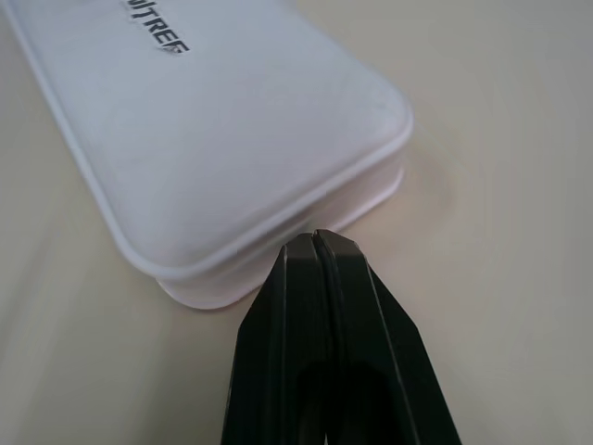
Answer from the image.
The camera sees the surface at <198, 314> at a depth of 0.10 m.
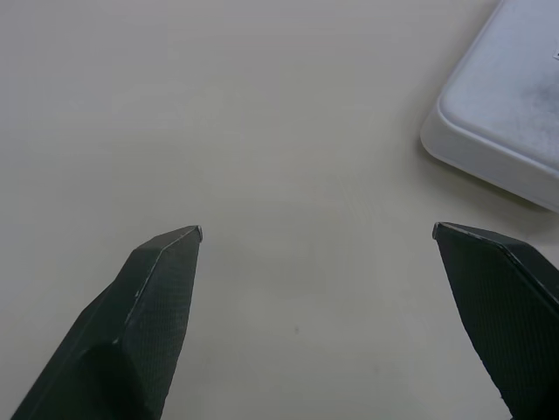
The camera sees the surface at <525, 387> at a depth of 0.06 m.
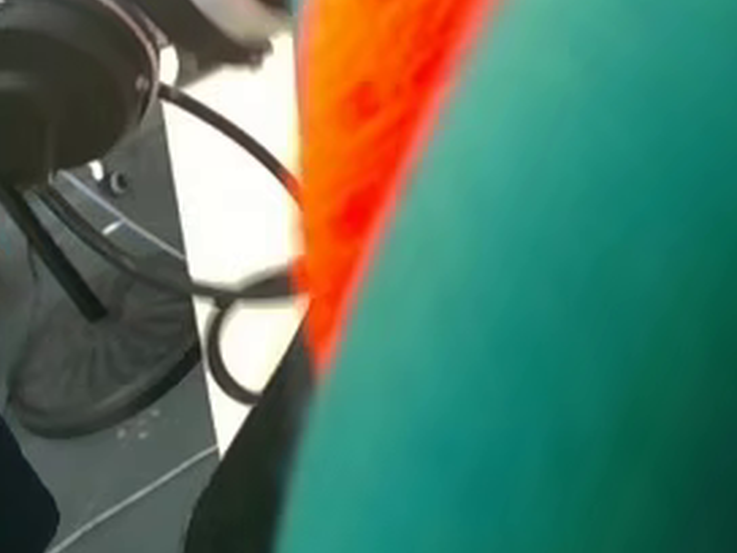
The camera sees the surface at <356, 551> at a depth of 0.06 m.
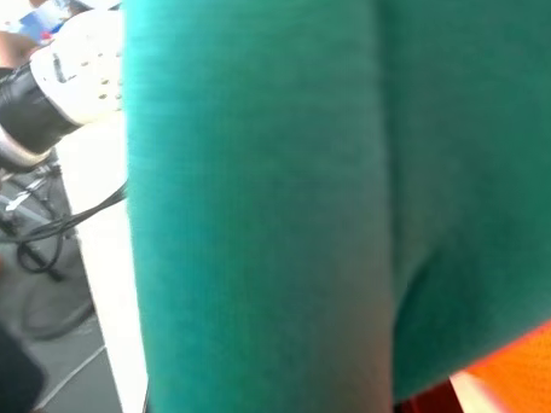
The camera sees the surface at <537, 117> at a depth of 0.06 m.
